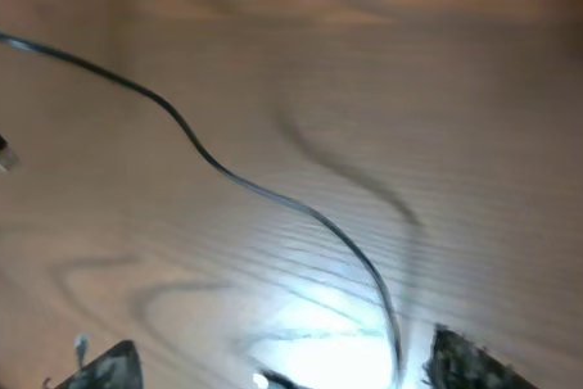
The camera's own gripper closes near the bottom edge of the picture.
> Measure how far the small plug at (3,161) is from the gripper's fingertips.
15.4 in
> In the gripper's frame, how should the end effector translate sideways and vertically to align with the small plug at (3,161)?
9.9 in to the left, 1.2 in down
